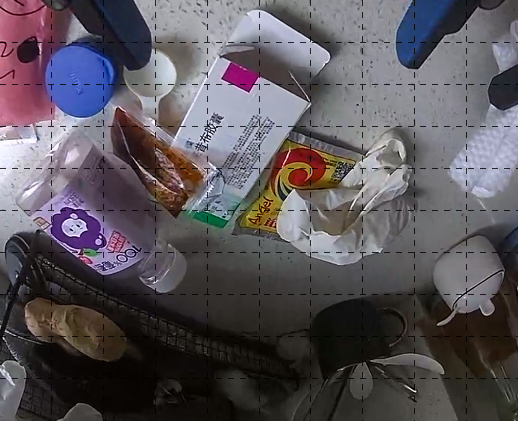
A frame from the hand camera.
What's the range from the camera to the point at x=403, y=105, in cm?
18.0 centimetres, roughly.
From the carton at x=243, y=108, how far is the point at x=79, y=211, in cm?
It comes to 10.9 centimetres.
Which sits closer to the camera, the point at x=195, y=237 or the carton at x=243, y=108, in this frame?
Pretty sure it's the carton at x=243, y=108.
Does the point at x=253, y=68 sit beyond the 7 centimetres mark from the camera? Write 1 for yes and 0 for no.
1
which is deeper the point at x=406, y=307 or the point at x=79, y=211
The point at x=406, y=307 is more distant.
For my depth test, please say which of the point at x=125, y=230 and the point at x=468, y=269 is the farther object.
That would be the point at x=468, y=269.
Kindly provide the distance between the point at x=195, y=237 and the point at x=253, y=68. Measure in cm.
roughly 15.0 centimetres
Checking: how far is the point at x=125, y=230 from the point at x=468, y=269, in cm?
My estimate is 33.2 centimetres.
